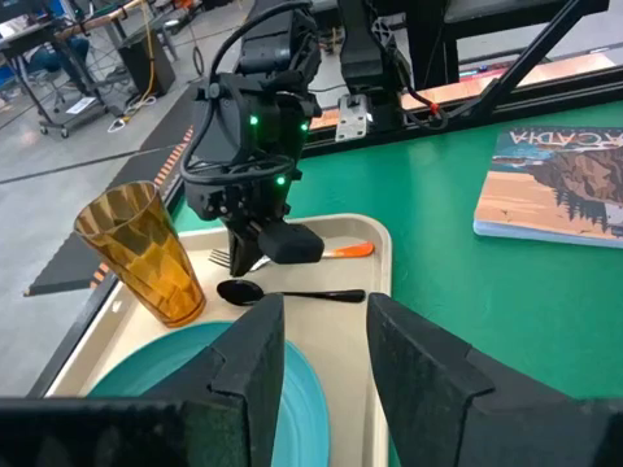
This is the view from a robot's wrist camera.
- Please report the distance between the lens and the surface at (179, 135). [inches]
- 137.3 inches.
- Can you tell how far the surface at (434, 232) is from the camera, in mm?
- 511 millimeters.
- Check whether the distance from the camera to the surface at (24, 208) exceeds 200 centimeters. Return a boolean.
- True
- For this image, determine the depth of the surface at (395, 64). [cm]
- 61.0 centimeters.
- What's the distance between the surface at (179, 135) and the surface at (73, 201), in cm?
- 99.7 centimeters.
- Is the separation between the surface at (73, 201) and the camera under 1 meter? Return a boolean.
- False
